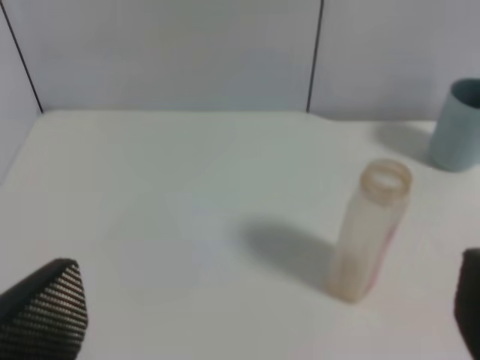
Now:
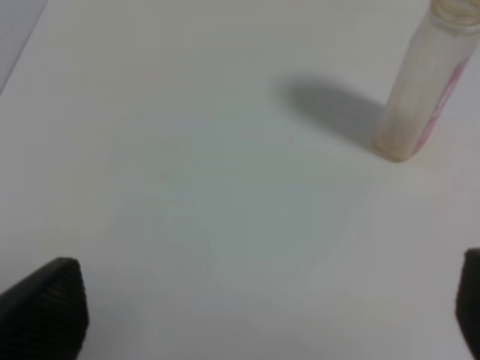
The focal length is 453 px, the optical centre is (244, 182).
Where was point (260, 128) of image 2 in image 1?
[221, 274]
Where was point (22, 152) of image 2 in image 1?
out of view
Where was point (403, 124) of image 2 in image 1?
[352, 273]
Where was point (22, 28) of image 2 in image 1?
out of view
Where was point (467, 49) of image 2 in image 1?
[397, 216]
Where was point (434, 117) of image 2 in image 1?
[378, 265]
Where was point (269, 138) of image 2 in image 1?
[229, 284]
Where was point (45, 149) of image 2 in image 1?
hidden
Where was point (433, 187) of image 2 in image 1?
[386, 329]
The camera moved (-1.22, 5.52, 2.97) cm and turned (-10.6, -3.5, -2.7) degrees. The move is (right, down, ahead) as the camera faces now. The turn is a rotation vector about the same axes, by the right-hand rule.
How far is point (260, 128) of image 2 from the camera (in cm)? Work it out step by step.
Match in image 1: (221, 274)
Lens distortion: small
With the camera's turn undone = (221, 274) rotated by (10.6, 3.5, 2.7) degrees = (247, 188)
Disparity in y = 188 - 128 = 60 px
Pixels from centre = 188 - 182 = 6 px
Depth = (focal length * move down - pixels from centre * move ahead) / disparity = (453 * 5.52 - 6 * 2.97) / 60 = (2500.56 - 17.82) / 60 = 2482.74 / 60 = 41.4 cm
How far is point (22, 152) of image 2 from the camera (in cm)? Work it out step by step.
Match in image 1: out of view, so can't triangulate
Estimated depth ~ 38.9 cm
